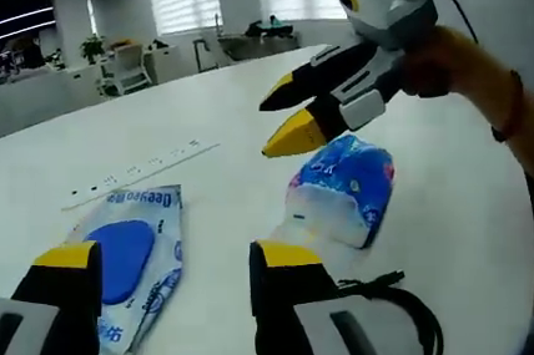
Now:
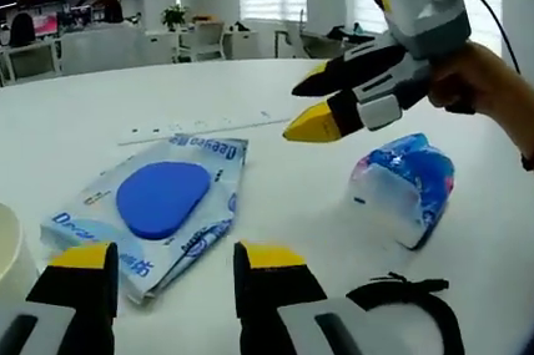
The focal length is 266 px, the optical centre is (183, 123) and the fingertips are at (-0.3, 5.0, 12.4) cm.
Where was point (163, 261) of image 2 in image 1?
[130, 324]
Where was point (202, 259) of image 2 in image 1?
[163, 313]
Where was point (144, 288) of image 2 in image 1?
[120, 351]
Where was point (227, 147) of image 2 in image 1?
[162, 196]
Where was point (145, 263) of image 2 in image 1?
[115, 329]
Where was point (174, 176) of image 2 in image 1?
[120, 236]
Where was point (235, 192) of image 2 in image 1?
[179, 240]
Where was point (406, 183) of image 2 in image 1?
[338, 193]
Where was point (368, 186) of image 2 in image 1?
[305, 201]
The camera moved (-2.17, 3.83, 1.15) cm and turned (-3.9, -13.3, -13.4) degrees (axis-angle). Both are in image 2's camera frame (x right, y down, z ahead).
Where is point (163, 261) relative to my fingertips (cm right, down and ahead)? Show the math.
Same point in image 1: (130, 324)
Lens distortion: too large to triangulate
Estimated depth ≈ 16.9 cm
Right of the camera ≈ -1.5 cm
Down from the camera ≈ 9.8 cm
From the fingertips = (right, down, depth) - fingertips = (-1.5, 9.8, 16.9) - (-0.3, 5.0, 12.4) = (-1.2, 4.8, 4.5) cm
Between the fingers? no
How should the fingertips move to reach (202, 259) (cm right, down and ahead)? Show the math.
Same point in image 1: (163, 313)
Lens distortion: too large to triangulate
Estimated depth ≈ 18.4 cm
Right of the camera ≈ 1.5 cm
Down from the camera ≈ 10.5 cm
From the fingertips = (right, down, depth) - fingertips = (1.5, 10.5, 18.4) - (-0.3, 5.0, 12.4) = (1.8, 5.5, 6.0) cm
Between the fingers? no
